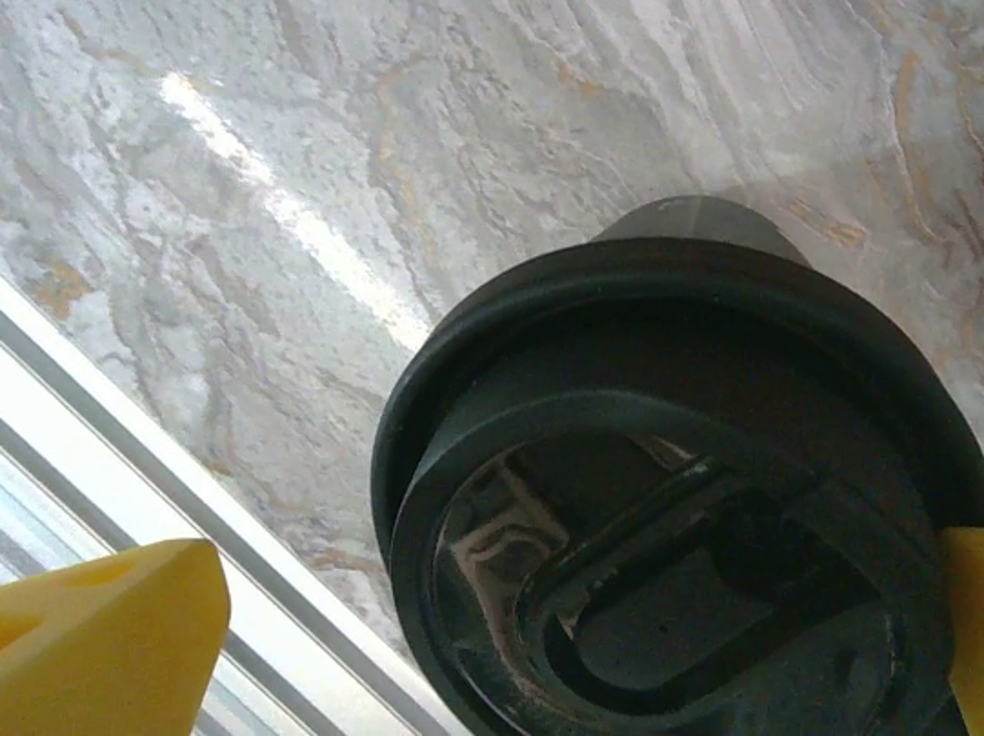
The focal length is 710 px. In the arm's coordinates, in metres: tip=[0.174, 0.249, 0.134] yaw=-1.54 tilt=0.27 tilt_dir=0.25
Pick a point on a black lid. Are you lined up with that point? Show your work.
Black lid: at (670, 467)
Spot straight below the gripper: (578, 569)
Error right in the picture ~ 0.011 m
Error up in the picture ~ 0.018 m
Picture right, in the arm's axes = (cos(yaw), sin(yaw)) = (cos(-1.54), sin(-1.54)) = (0.031, -1.000)
Picture up, in the arm's axes = (-sin(yaw), cos(yaw)) = (1.000, 0.031)
Move = error right * picture right + error up * picture up = 0.011 * (0.031, -1.000) + 0.018 * (1.000, 0.031) = (0.018, -0.010) m
New position = tip + move = (0.174, 0.249) + (0.018, -0.010) = (0.192, 0.239) m
Distance to move = sqrt(0.018**2 + (-0.010)**2) = 0.021 m
Lined up (within 0.02 m)? 0.021 >= 0.02, so no
